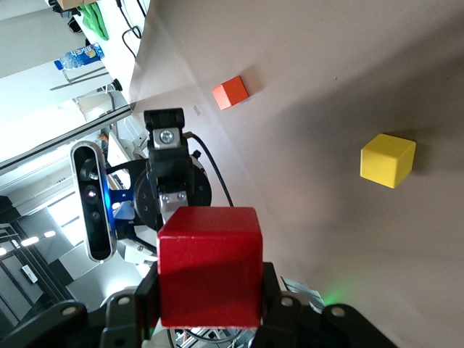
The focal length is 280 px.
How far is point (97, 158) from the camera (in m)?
0.28
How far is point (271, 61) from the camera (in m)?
0.48
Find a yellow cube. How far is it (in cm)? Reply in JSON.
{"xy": [387, 157], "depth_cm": 34.1}
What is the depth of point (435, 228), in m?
0.40
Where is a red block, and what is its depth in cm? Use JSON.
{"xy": [210, 246], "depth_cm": 13.3}
